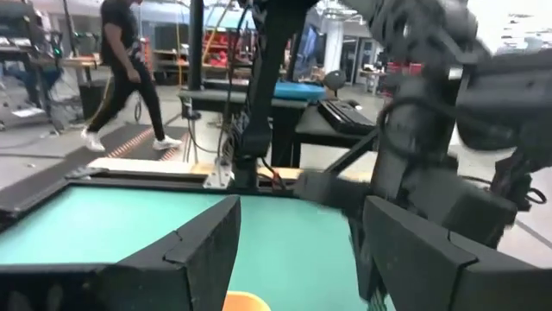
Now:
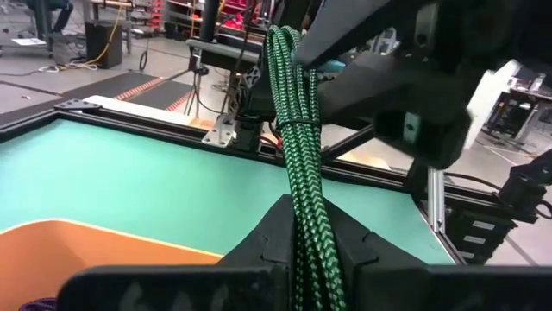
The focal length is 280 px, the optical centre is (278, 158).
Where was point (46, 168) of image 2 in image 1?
[66, 237]
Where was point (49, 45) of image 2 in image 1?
[47, 112]
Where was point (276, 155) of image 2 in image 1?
[273, 187]
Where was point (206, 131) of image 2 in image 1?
[206, 176]
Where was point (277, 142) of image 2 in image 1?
[272, 176]
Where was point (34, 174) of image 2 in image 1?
[56, 244]
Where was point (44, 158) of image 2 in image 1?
[63, 227]
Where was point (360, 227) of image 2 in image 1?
on the gripper
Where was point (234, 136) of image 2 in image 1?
[232, 176]
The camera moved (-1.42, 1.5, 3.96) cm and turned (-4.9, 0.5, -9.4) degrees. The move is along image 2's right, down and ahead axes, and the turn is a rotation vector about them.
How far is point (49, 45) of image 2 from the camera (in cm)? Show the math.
Match in image 1: (47, 112)
Lens distortion: small
Without the rotation = (47, 112) rotated by (4.9, -0.5, 9.4) degrees = (50, 48)
Parallax in y = 48 - 45 = 3 px, too small to triangulate
Depth by eye ≈ 309.2 cm
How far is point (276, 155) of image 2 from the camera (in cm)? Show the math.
Match in image 1: (273, 187)
Lens distortion: small
Without the rotation = (273, 187) rotated by (4.9, -0.5, 9.4) degrees = (268, 162)
Parallax in x = 268 - 276 = -8 px, too small to triangulate
Depth by eye ≈ 56.6 cm
